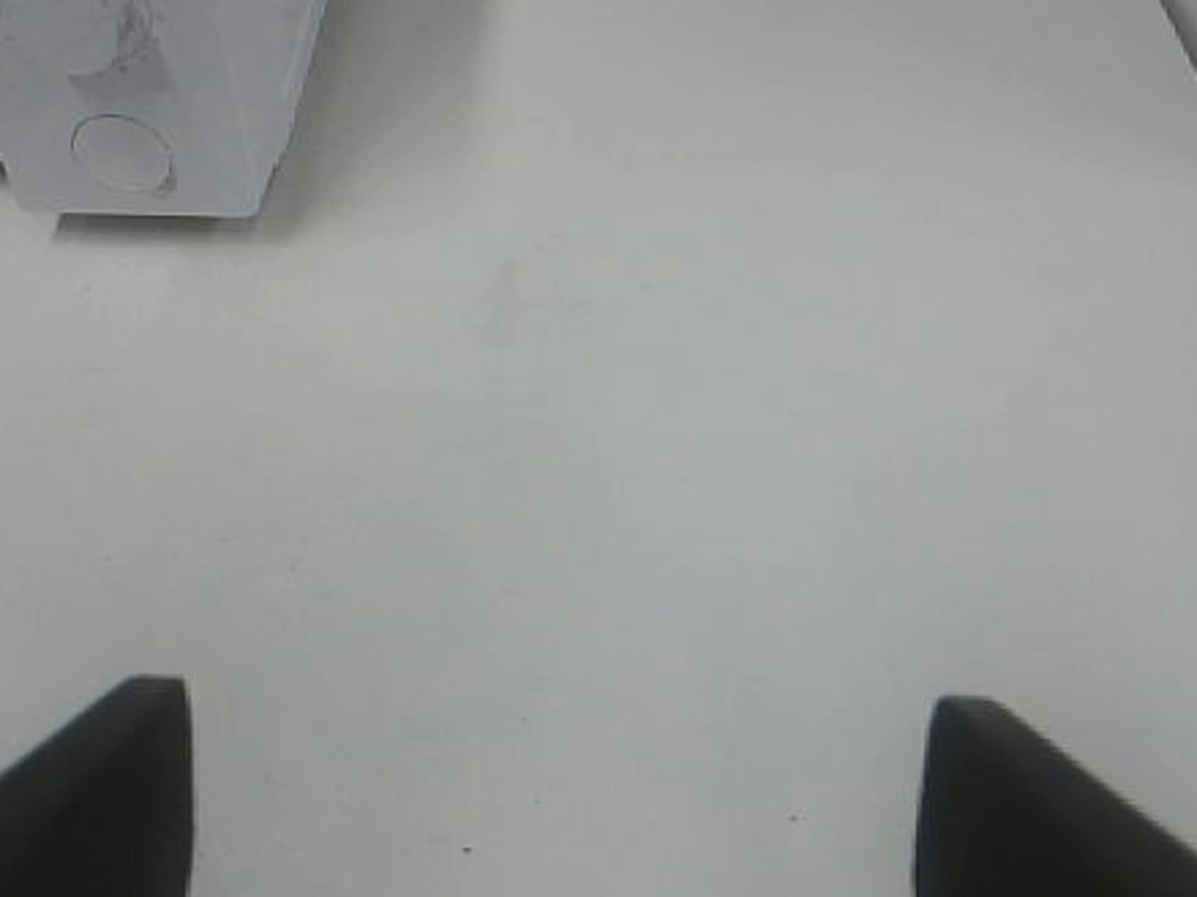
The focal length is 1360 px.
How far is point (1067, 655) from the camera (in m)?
0.405
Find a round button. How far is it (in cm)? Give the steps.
Pixel: (118, 148)
Endpoints: (74, 154), (170, 154)
Apparent size = 170 - 74 = 96 px
Real size ≈ 3.5 cm
Distance = focal length · real size / apparent size = 1360 · 3.5 / 96 = 49.6 cm
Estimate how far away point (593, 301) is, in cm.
51.1
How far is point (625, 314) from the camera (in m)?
0.505
